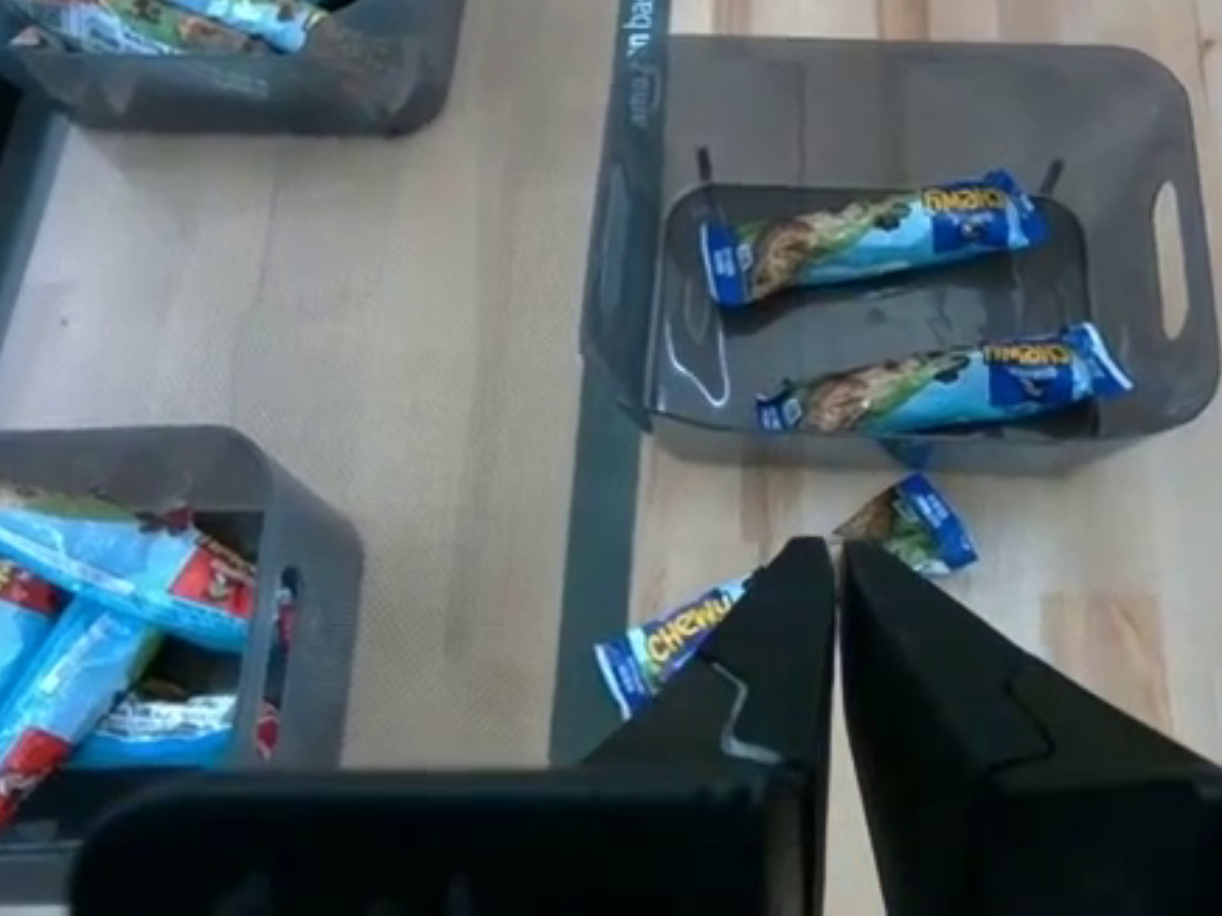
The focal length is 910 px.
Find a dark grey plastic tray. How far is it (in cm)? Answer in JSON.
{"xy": [832, 125], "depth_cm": 37.3}
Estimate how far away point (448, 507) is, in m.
0.348
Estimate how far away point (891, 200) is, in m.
0.349
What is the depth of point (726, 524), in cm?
34.3
